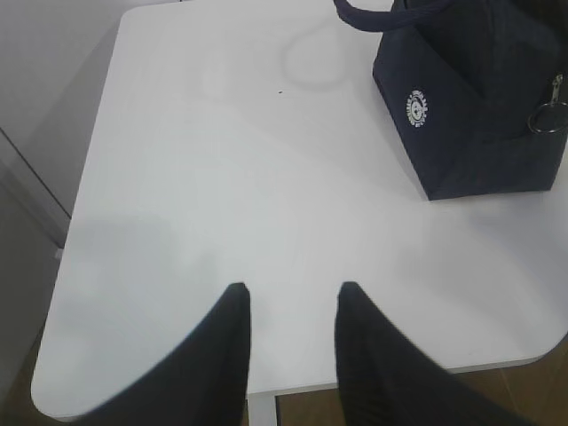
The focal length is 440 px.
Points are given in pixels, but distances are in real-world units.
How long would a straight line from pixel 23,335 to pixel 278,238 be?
62.5 cm.
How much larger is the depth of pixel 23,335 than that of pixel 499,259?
43.4 cm.
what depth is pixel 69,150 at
62.1 cm.
